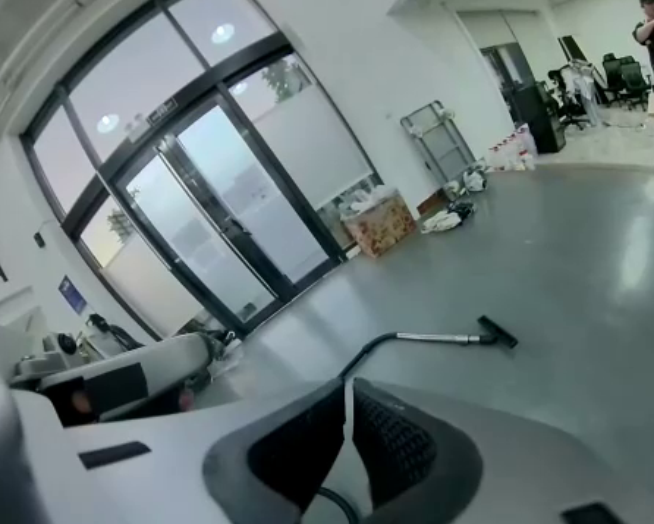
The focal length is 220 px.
The distance from the surface at (x=219, y=173) to the wand at pixel (x=437, y=338) is 2.47 meters.
The depth of the wand at pixel (x=437, y=338) exceeds that of the nozzle at pixel (x=497, y=330) by 0.22 meters.
Measured from the camera, the surface at (x=436, y=200) is 2.41 meters away.
The depth of the surface at (x=308, y=311) is 2.16 meters.
Along the camera's viewing axis, the surface at (x=213, y=401) is 1.81 meters out.
Of the surface at (x=318, y=330) and the surface at (x=371, y=377), the one nearer the lens is the surface at (x=371, y=377).
